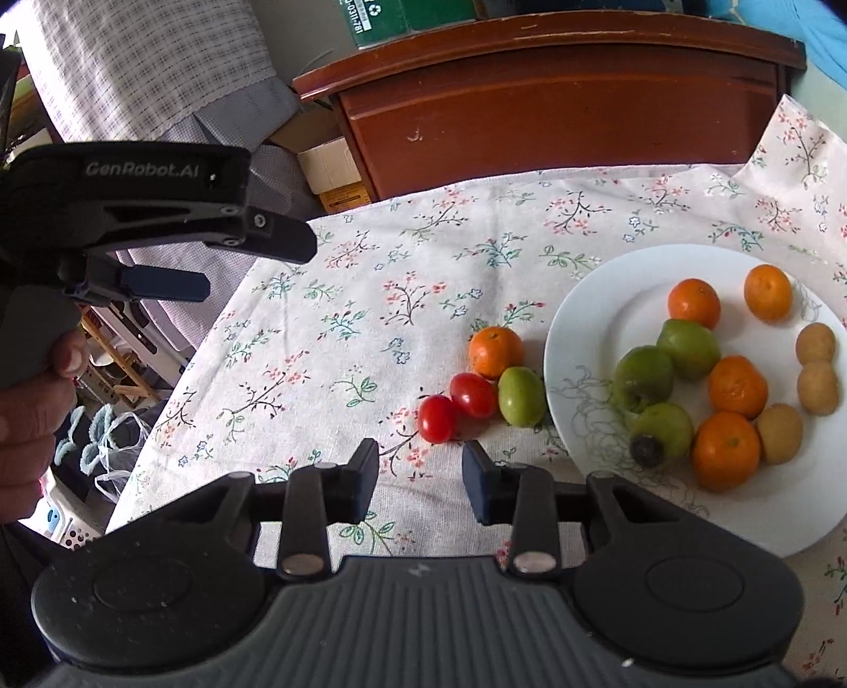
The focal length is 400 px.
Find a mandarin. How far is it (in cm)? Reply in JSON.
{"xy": [495, 352], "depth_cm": 19.9}
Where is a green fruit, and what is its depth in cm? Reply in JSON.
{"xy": [522, 397], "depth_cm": 18.0}
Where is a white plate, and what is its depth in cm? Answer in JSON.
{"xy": [583, 328], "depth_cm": 20.4}
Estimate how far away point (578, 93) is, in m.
0.266
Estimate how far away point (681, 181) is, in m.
0.281
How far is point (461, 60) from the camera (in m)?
0.266
